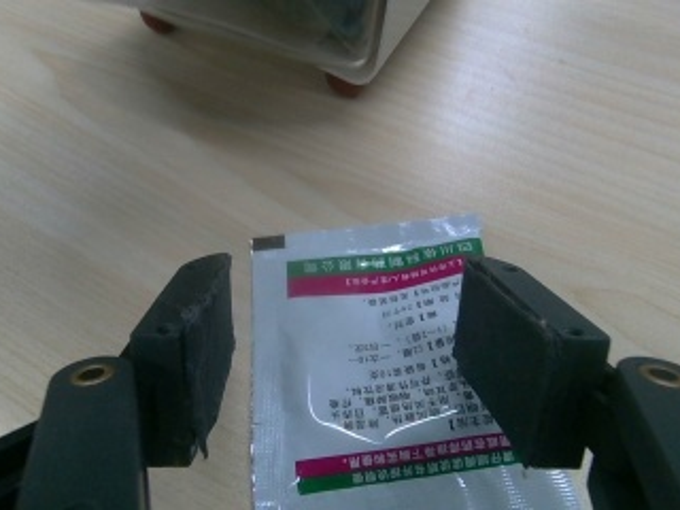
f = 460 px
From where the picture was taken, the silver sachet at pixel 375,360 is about 12.0 cm away.
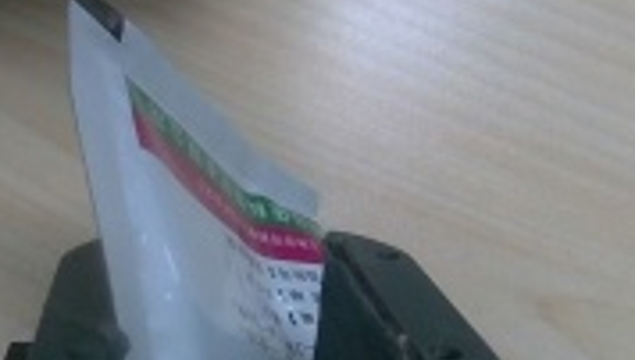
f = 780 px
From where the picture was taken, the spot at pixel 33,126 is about 14.8 cm away.
